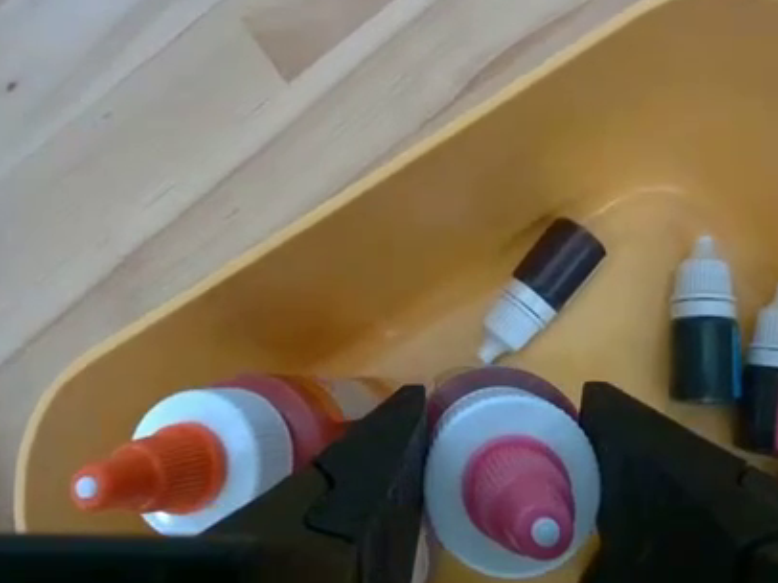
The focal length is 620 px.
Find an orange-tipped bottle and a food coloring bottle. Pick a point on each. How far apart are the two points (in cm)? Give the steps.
Orange-tipped bottle: at (184, 461), depth ≈ 9.9 cm
Food coloring bottle: at (510, 480), depth ≈ 8.3 cm
Gap in the image plane ≈ 5.0 cm
Depth gap = 9.9 - 8.3 = 1.6 cm
Distance = √(gap in the image plane² + depth gap²) = √(5.0² + 1.6²) = 5.2 cm
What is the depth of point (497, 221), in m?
0.176
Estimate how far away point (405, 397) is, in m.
0.099
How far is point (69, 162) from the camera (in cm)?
23.8
